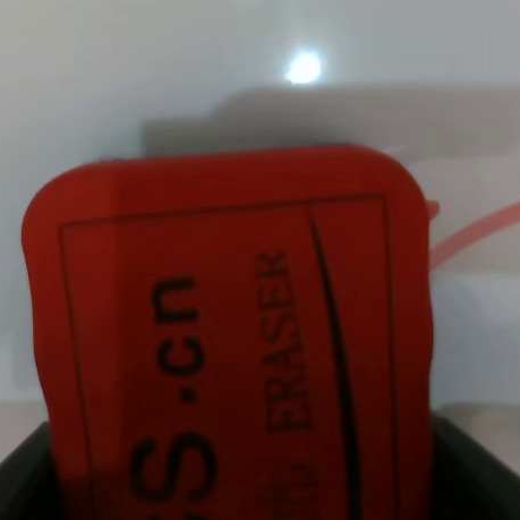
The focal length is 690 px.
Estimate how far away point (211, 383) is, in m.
0.09
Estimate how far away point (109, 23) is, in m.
0.10
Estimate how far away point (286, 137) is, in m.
0.10
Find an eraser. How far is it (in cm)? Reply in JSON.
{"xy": [230, 341], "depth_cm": 8.5}
